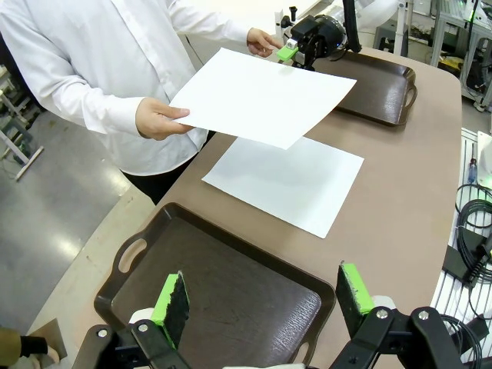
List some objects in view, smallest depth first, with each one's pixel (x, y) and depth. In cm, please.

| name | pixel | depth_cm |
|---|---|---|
| brown serving tray | [250, 307] | 45.0 |
| brown serving tray | [385, 92] | 68.7 |

